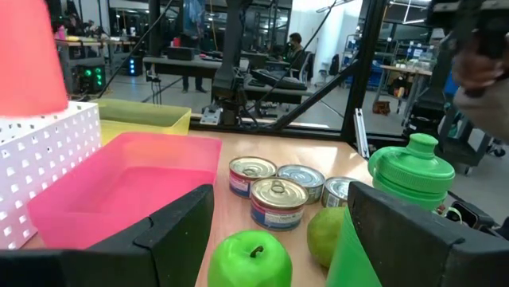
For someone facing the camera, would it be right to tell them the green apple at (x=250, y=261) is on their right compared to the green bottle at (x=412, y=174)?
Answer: Yes
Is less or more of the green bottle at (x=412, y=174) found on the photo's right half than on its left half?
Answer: More
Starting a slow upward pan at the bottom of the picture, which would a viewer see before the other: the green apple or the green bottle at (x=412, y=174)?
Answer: The green apple
